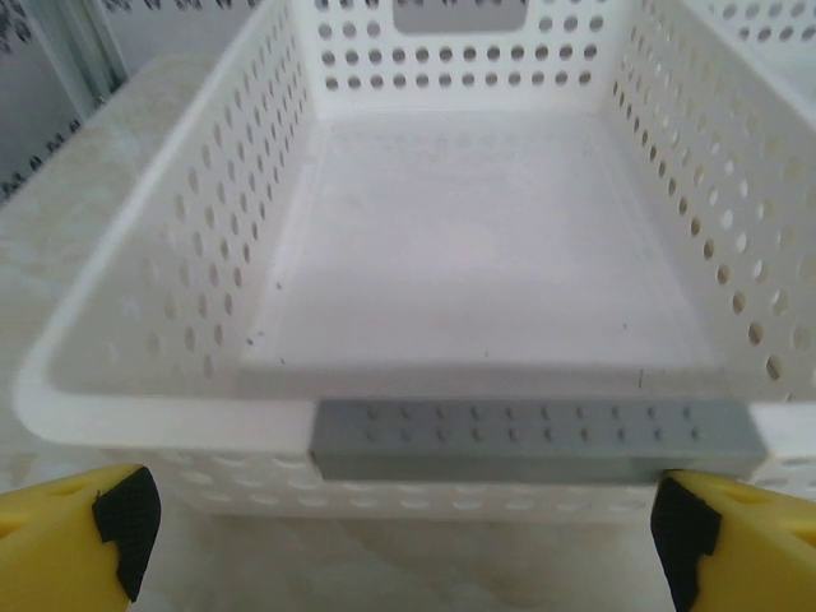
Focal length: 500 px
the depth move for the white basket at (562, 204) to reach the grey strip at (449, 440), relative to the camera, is closer
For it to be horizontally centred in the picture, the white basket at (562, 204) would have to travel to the left.
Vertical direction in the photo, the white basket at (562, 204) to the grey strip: down.
